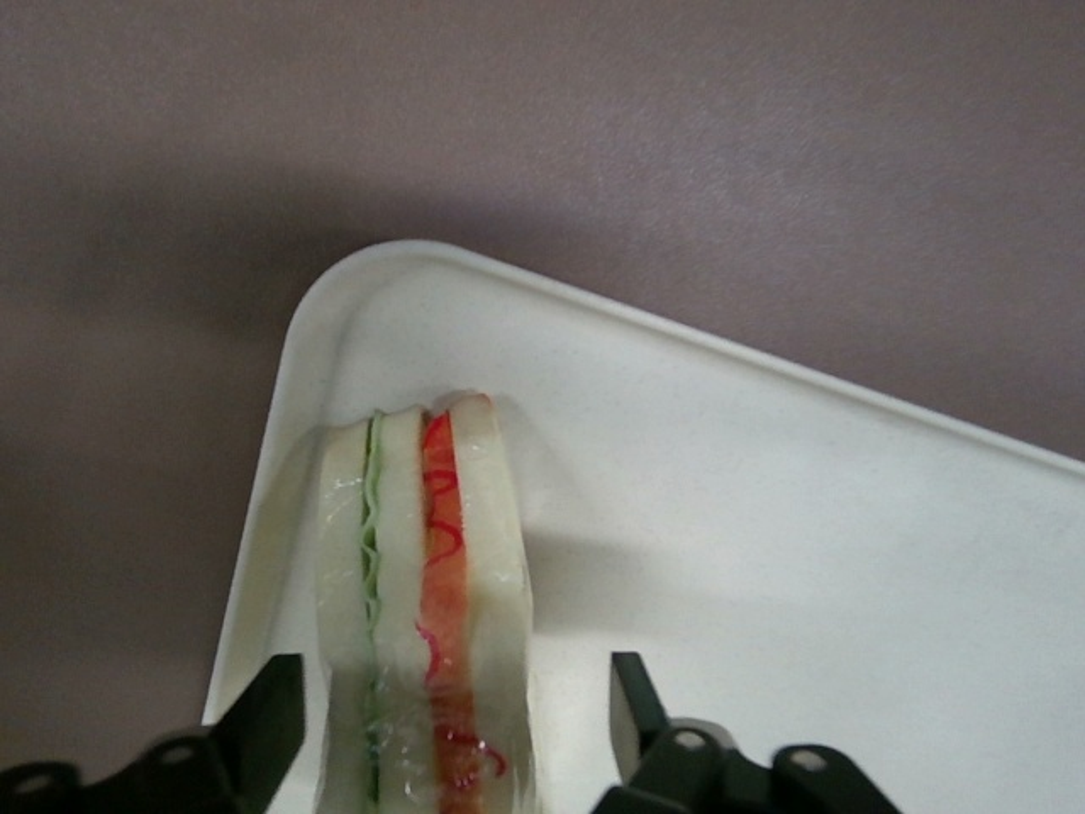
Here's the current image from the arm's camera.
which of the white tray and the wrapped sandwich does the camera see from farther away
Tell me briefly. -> The white tray, it's more distant.
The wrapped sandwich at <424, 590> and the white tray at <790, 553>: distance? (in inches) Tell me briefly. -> Straight line: 4.4 in.
